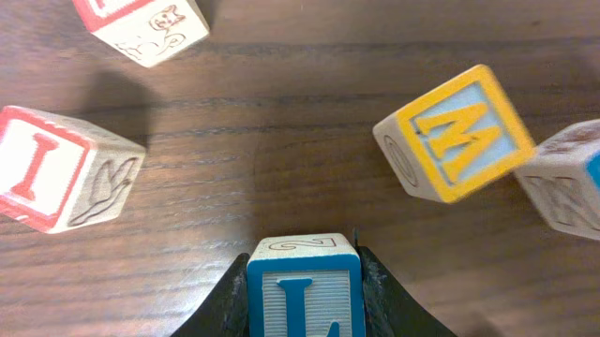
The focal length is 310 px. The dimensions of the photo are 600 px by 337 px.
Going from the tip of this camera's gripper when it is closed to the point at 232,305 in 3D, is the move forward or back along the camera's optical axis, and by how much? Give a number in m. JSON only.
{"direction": "back", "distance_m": 0.025}

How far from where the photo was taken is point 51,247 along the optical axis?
118 mm

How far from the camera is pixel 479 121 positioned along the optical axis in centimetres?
8.4

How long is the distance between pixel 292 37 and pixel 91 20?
0.216ft

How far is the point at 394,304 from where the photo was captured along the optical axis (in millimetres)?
62

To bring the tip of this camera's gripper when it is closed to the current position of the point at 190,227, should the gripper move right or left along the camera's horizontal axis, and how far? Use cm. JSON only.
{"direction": "left", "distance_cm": 4.1}

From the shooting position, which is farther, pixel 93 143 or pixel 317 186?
pixel 317 186

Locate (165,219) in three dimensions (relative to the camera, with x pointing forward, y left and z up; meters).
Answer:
(0.117, 0.051, -0.020)

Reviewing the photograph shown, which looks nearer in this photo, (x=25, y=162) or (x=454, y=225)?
(x=25, y=162)

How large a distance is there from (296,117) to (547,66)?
9.8cm

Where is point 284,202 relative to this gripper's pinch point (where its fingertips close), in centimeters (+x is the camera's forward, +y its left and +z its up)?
(2.1, 0.4, 2.1)

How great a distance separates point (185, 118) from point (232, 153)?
0.023 meters

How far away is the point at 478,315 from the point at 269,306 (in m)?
0.084

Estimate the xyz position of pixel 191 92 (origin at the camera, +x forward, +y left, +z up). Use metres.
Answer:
(0.118, 0.041, 0.029)

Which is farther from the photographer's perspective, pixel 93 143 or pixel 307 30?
pixel 307 30

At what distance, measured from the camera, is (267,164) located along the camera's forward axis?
116mm

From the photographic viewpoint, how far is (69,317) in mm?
117

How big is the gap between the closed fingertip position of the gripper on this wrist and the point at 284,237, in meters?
0.019

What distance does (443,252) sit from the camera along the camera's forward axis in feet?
0.374

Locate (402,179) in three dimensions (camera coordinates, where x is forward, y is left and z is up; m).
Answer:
(0.109, -0.038, -0.004)

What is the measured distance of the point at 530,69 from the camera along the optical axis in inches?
4.52

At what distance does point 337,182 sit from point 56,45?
0.405 feet

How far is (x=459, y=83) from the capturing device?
0.276ft

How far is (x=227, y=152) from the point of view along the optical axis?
117 millimetres
